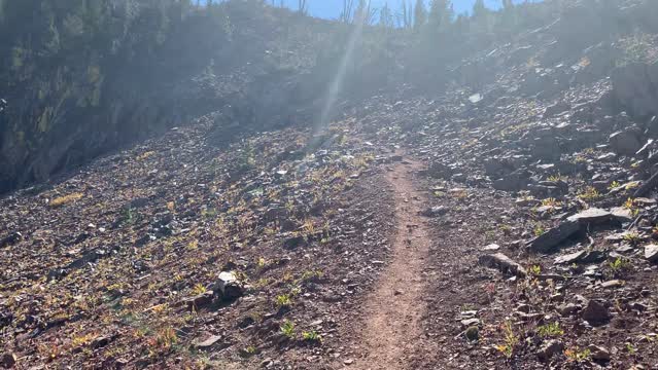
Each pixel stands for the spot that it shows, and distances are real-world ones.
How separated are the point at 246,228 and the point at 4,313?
8.32 m

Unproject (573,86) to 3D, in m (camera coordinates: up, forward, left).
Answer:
(5.06, 27.03, -12.56)

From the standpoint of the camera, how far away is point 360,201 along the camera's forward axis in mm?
19936

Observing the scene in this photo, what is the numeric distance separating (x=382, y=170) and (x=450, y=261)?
1166 cm

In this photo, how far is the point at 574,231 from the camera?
40.7 ft

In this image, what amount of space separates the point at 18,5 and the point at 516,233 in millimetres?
59297

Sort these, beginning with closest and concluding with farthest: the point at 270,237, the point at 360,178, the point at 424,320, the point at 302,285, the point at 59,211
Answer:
the point at 424,320, the point at 302,285, the point at 270,237, the point at 360,178, the point at 59,211

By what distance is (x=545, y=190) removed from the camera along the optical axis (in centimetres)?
1668

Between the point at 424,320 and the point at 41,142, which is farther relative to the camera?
the point at 41,142

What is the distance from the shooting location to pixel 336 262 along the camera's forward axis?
14539mm

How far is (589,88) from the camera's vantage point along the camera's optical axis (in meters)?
25.2

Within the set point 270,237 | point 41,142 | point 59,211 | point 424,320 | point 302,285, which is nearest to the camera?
point 424,320

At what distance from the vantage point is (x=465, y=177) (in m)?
20.9

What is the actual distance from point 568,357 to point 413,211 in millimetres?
10573

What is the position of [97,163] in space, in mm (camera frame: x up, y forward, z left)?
(1665, 41455, 18273)

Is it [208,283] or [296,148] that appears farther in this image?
[296,148]

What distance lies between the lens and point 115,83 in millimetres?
54553

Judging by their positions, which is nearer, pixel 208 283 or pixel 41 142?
pixel 208 283

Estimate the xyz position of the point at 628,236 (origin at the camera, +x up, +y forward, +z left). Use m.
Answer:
(-1.10, 11.07, -6.32)

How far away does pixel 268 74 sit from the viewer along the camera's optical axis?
53.4 meters

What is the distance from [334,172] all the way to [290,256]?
9.96m

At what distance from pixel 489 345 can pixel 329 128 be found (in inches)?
1141

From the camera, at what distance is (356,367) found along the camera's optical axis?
9.27m
